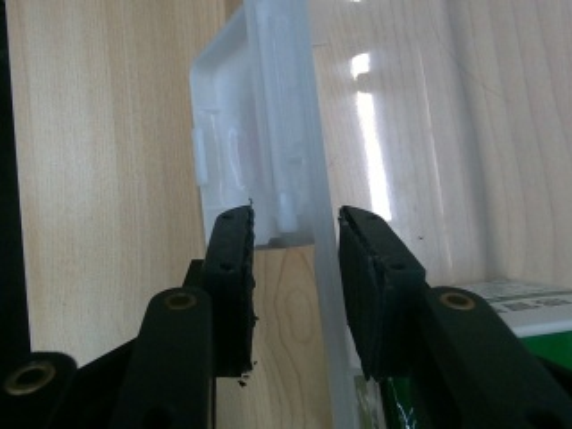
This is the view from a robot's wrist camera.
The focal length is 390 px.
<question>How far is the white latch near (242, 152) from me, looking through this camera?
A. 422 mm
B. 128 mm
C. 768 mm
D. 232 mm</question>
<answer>B</answer>
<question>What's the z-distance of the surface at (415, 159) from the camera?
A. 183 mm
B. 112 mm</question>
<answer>A</answer>
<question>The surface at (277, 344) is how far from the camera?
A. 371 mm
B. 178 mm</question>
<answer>B</answer>
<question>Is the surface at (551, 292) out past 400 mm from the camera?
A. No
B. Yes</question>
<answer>A</answer>
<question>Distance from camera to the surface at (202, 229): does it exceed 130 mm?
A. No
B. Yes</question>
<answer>B</answer>
